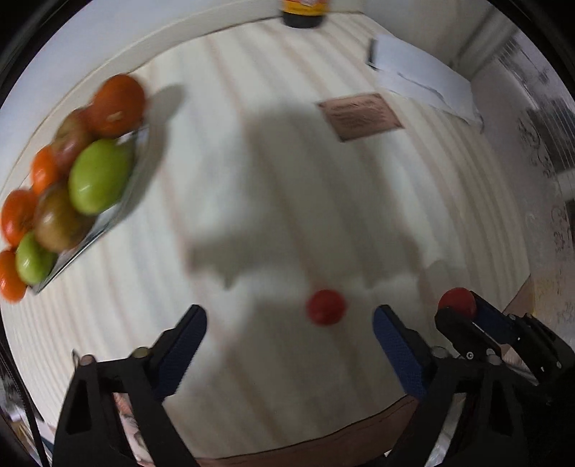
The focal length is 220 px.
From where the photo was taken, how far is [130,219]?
15.4cm

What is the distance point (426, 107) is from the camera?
17.5 cm

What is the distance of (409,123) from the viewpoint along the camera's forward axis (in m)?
0.17

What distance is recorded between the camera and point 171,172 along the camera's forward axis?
159 millimetres

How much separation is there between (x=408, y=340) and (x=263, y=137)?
170mm

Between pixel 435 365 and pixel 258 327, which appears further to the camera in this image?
pixel 258 327

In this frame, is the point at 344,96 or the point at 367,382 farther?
the point at 344,96

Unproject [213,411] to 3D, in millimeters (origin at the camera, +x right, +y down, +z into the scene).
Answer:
(-64, 141, 139)

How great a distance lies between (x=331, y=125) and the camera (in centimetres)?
16.7

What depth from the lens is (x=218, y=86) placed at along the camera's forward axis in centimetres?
16.9

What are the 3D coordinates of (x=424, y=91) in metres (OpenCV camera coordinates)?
(0.151, -0.171, 0.167)

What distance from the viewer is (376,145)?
0.17 metres

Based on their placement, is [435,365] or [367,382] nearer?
[435,365]

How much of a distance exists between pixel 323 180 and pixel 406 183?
0.07 m

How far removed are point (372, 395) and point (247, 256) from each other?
156 millimetres

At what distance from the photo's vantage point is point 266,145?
163 millimetres

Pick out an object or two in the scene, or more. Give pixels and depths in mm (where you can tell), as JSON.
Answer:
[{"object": "glass fruit tray", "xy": [107, 223]}, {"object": "brown card", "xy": [363, 115], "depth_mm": 169}, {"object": "small red tomato", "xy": [325, 306], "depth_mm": 132}, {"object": "dark bottle", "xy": [302, 14]}]

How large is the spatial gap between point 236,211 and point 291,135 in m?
0.08
